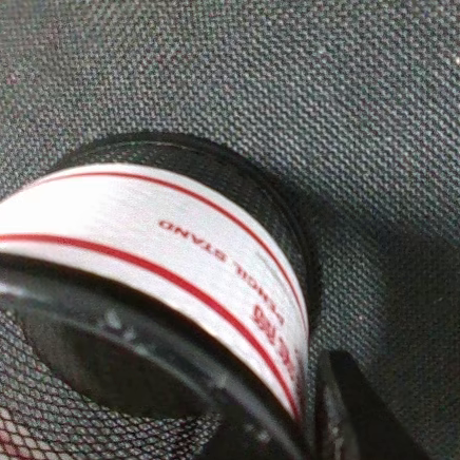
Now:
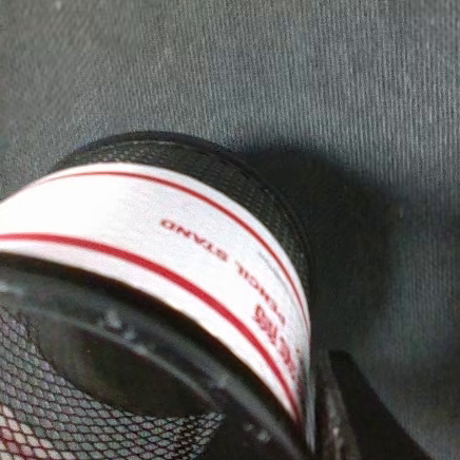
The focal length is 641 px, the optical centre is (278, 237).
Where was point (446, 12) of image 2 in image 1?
[412, 105]
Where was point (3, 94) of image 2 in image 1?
out of view
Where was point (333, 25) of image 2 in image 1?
[284, 115]
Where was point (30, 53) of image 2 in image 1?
out of view
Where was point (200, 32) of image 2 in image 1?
[129, 116]
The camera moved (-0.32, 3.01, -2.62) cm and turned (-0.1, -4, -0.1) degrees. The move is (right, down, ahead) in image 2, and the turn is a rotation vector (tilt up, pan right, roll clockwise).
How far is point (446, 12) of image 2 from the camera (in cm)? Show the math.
Match in image 1: (412, 105)
Lens distortion: small
Corrected for the turn = (412, 105) rotated by (0.1, 4, 0.1) degrees = (460, 102)
Disparity in y = 102 - 12 = 90 px
Pixels from centre = 102 - 237 = -135 px
Depth = (focal length · move down - pixels from centre · move ahead) / disparity = (641 · 3.01 - (-135) · (-2.62)) / 90 = (1929.41 - 353.7) / 90 = 1575.71 / 90 = 17.5 cm
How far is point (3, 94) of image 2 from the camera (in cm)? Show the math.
Match in image 1: out of view, so can't triangulate
Depth by eye ≈ 21.3 cm
